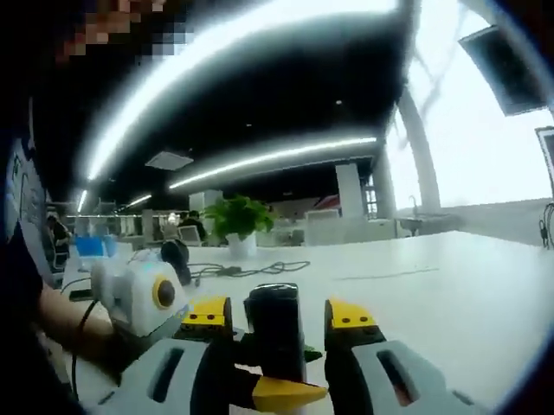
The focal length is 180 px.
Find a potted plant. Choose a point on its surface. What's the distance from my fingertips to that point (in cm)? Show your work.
Where the fingertips would meet: at (300, 288), depth ≈ 12.8 cm
Potted plant: at (239, 216), depth ≈ 82.9 cm
Ahead = object depth - fingertip depth = 82.9 - 12.8 = 70.1 cm
Right of the fingertips ≈ -22.4 cm
Down from the fingertips ≈ -4.1 cm
Distance = sqrt(ahead^2 + right^2 + down^2) = sqrt(70.1^2 + (-22.4)^2 + (-4.1)^2) = 73.7 cm
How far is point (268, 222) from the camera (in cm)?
88.8
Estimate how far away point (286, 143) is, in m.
3.81
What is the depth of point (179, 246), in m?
0.48
